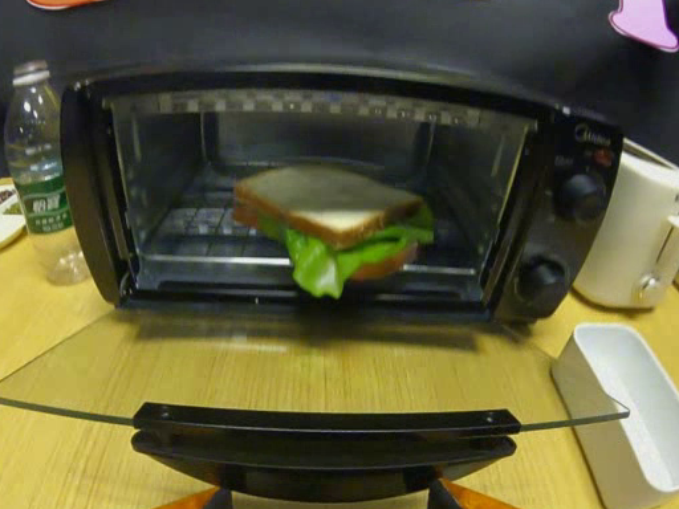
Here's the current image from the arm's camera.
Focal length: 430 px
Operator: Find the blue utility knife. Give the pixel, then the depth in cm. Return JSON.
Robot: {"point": null, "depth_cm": null}
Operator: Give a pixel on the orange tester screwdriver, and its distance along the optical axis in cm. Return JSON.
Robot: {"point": null, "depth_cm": null}
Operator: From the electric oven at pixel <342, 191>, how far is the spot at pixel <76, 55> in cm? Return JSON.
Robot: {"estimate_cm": 58.1}
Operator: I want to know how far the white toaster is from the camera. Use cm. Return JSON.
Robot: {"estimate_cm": 29.7}
